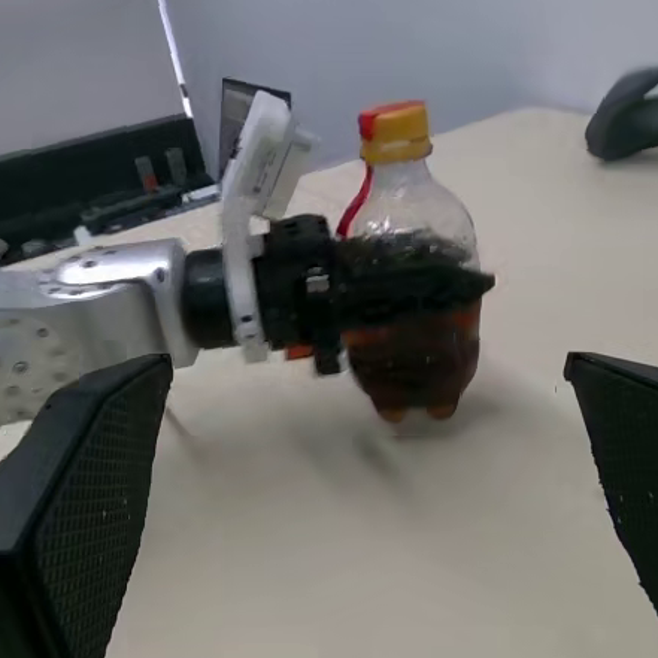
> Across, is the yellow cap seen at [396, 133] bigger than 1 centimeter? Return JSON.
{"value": true}
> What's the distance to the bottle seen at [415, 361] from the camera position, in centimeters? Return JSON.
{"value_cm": 26.6}
